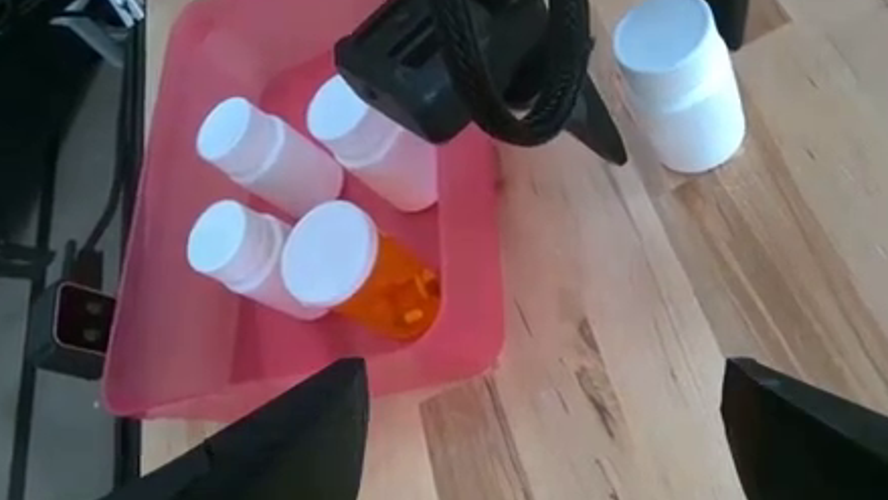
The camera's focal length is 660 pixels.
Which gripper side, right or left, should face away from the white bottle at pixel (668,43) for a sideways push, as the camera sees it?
Left.

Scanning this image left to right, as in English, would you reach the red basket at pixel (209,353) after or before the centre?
Before.

